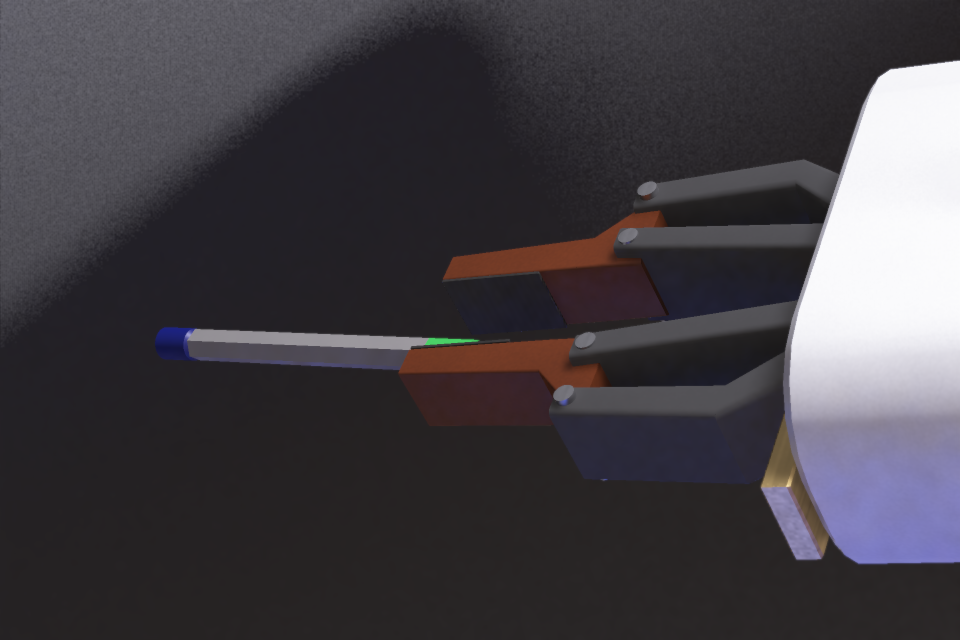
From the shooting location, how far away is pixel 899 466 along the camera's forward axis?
413 mm

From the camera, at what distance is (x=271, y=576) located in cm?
72.3

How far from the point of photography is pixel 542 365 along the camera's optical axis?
1.575ft

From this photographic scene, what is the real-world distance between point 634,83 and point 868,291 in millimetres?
284

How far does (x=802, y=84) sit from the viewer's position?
767mm

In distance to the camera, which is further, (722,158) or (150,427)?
(722,158)

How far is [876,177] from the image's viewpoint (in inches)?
17.53

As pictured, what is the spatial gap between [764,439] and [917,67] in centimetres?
8.5

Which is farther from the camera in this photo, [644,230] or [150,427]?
[150,427]

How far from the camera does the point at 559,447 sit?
2.630ft

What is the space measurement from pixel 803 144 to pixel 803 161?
12.00 inches

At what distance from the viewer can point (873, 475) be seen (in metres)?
0.417

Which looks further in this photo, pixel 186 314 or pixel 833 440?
pixel 186 314

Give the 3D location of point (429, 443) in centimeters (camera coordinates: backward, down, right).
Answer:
(-74.1, 4.0, -1.6)

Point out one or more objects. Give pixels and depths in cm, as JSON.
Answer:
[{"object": "pencil", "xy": [289, 347], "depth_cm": 53.2}]

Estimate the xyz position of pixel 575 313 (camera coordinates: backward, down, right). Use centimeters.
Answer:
(-51.1, -0.1, 2.1)

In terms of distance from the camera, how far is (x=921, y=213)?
1.417 ft

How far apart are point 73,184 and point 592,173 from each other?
20.4 cm
